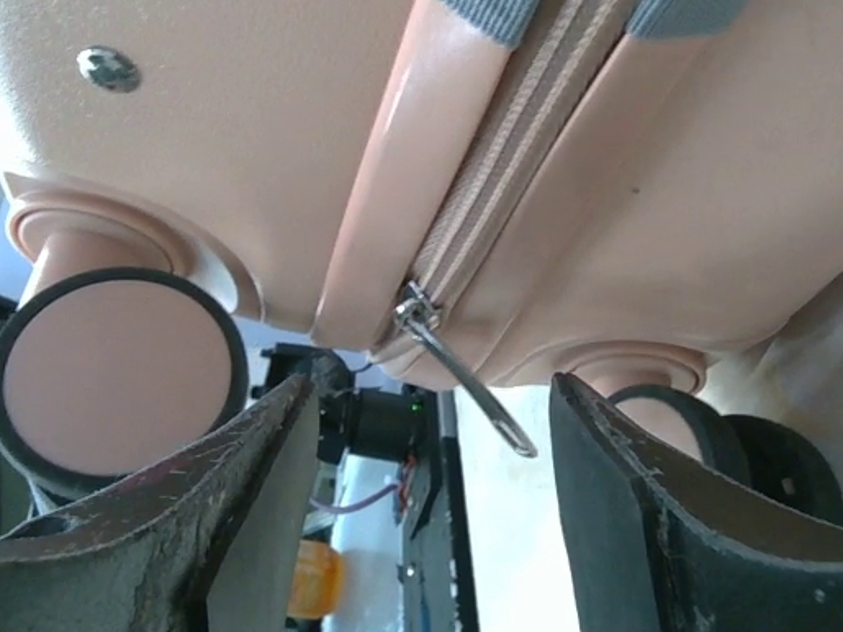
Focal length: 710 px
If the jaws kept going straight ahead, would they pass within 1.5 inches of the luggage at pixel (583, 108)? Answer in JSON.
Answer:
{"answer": false}
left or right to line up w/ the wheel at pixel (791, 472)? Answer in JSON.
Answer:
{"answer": "right"}
